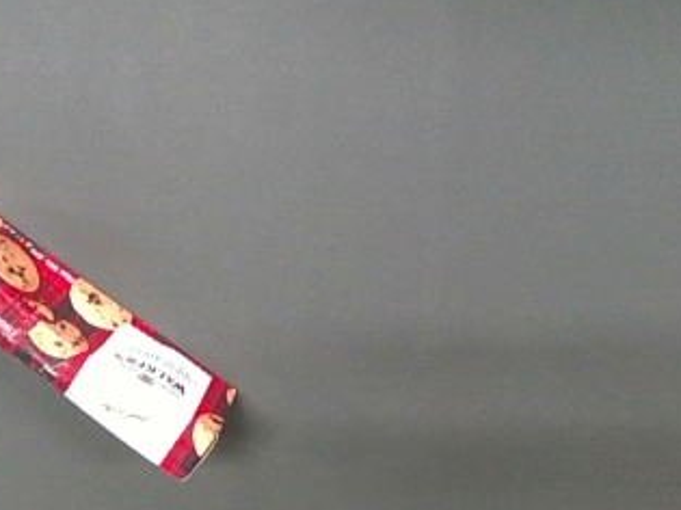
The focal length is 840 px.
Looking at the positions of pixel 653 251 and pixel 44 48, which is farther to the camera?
pixel 653 251

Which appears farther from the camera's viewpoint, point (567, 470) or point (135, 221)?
point (567, 470)

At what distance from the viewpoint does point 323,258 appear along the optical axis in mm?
550

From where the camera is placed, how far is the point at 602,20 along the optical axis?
546 mm

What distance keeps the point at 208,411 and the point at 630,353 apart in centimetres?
28.5

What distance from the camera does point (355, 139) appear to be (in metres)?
0.541

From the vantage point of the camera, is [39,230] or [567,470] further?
[567,470]

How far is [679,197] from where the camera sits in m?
0.568

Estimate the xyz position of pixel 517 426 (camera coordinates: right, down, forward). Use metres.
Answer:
(0.119, 0.117, 0.581)

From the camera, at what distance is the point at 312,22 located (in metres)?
0.528

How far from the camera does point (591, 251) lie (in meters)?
0.567

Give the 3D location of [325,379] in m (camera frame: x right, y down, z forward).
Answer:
(-0.011, 0.083, 0.562)

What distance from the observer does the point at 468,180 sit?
55.3 cm

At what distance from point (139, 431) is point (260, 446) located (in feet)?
0.349

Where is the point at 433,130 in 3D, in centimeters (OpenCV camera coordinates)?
(5.8, -7.9, 54.6)

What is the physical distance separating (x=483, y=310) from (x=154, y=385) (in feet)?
0.728

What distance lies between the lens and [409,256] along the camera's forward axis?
1.824 feet

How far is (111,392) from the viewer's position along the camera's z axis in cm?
47.5

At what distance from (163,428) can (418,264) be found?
196mm

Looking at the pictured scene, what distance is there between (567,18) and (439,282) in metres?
0.183

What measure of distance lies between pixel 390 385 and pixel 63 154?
10.36 inches
